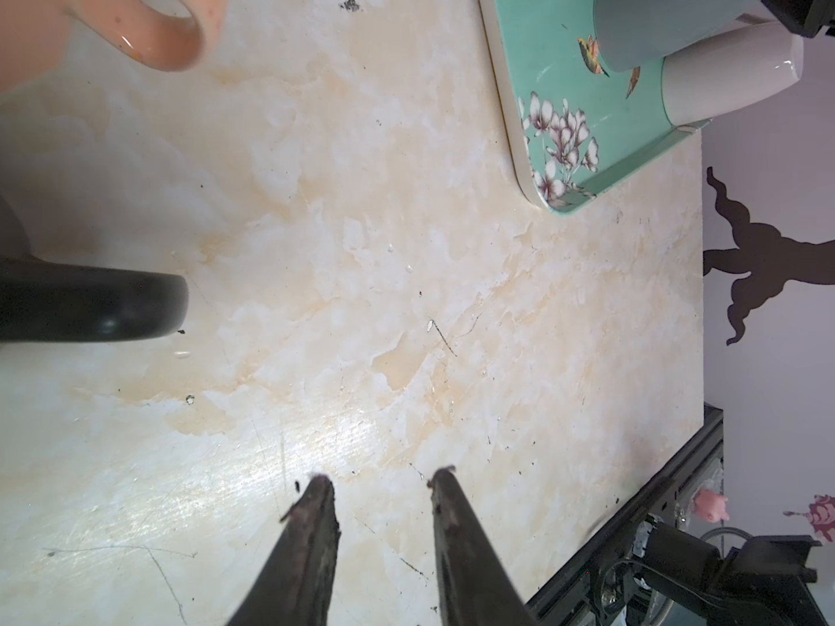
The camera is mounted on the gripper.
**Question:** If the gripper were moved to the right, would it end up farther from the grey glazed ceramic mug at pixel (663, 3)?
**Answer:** No

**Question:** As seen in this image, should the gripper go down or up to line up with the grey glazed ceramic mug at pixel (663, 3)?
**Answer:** Up

